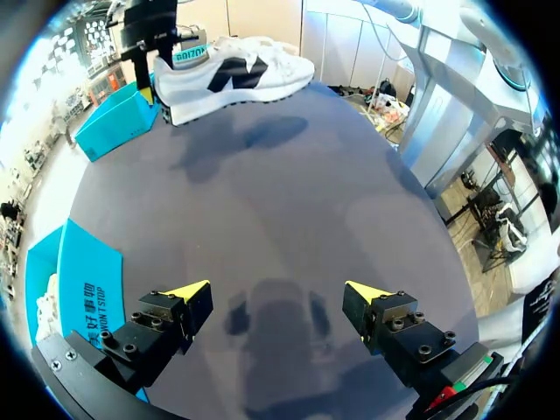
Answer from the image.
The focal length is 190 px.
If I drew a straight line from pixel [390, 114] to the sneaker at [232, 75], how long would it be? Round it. Close to 225 centimeters.
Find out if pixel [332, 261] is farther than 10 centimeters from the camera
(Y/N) Y
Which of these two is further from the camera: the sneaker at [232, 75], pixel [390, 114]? Pixel [390, 114] is the more distant one.
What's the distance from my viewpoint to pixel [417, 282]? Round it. Close to 23 centimeters.
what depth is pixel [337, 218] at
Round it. Close to 29 centimeters.
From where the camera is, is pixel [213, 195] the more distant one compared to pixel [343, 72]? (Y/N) N
